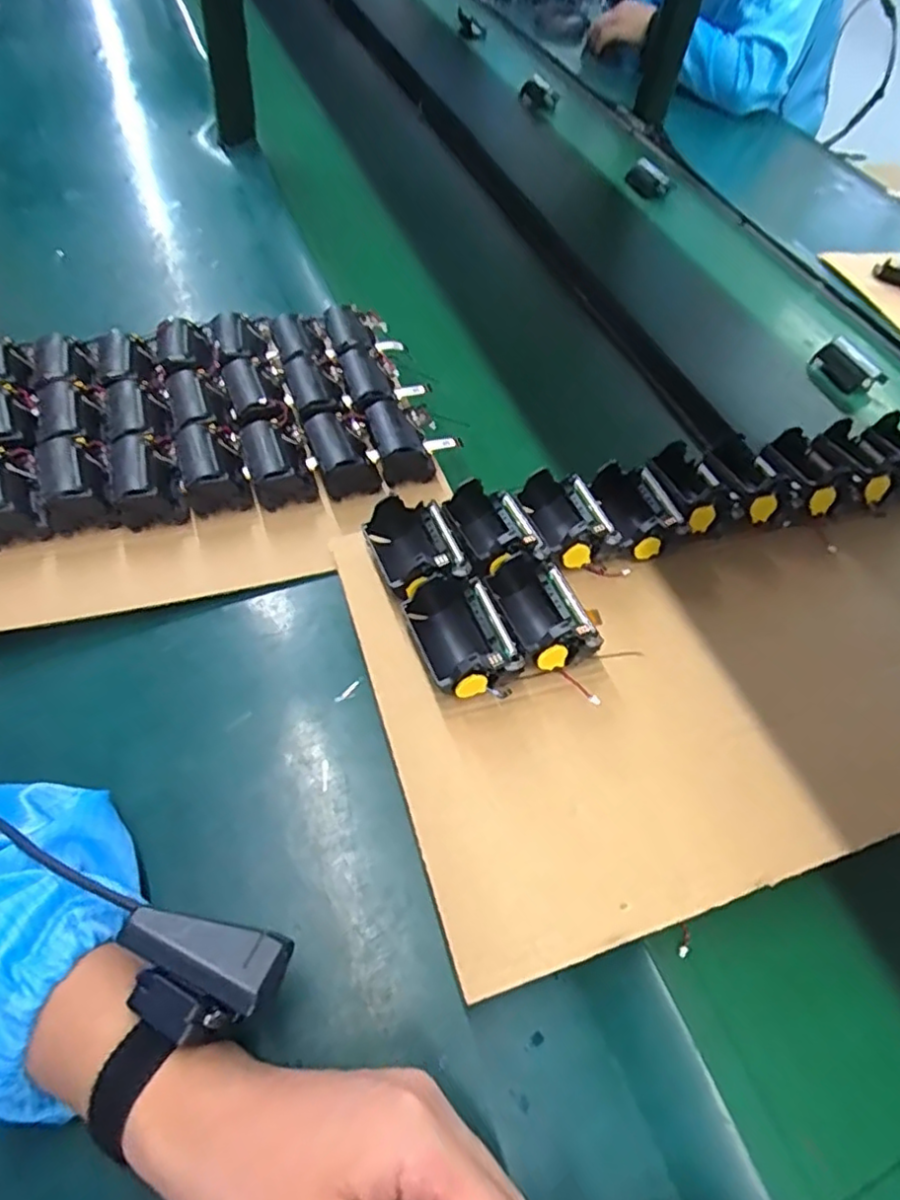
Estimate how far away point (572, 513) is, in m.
0.443
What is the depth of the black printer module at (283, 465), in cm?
53.1
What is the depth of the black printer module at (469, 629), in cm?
39.2
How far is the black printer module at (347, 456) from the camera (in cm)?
53.8
